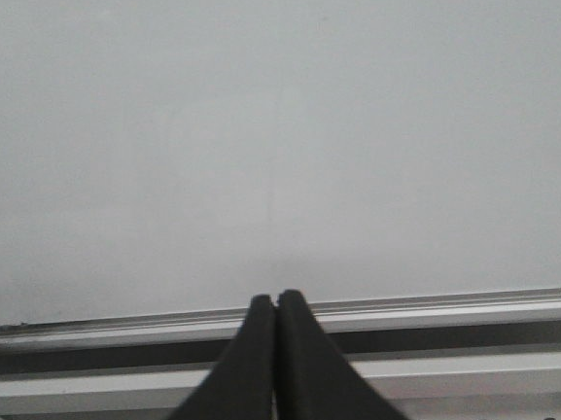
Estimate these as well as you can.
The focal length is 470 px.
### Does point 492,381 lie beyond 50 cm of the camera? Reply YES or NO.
NO

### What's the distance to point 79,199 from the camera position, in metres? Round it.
0.26

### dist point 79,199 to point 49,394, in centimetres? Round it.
15

